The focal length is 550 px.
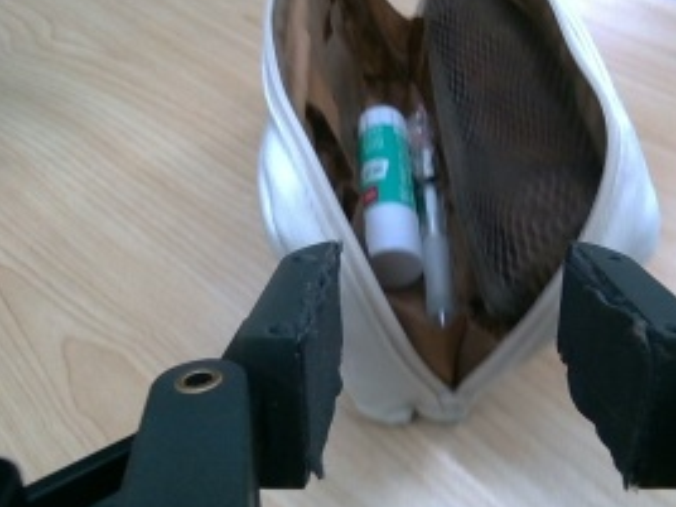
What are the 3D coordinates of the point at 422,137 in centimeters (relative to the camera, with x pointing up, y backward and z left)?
(5.8, -27.1, -4.3)

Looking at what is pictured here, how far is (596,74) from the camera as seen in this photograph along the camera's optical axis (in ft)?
0.464

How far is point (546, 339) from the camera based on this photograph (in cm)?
14.4

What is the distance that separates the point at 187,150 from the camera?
30.4 centimetres

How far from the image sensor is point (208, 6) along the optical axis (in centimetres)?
41.8

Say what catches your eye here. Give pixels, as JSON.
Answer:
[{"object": "clear pen", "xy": [432, 235]}]

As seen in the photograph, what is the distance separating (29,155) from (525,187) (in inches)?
10.49

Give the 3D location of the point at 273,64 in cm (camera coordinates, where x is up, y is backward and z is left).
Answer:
(5.1, -15.0, 1.7)

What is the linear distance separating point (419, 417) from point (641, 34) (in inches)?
13.15

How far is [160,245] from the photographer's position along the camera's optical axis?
25.9cm

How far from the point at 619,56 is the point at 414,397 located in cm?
29.8

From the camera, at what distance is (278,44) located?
163 mm

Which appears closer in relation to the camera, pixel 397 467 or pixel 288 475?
pixel 288 475

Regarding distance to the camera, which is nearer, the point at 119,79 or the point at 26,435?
the point at 26,435

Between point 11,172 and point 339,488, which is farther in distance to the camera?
point 11,172

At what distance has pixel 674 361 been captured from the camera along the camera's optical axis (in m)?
0.064

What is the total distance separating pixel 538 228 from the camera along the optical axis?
0.495 ft

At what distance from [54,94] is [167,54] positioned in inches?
2.85
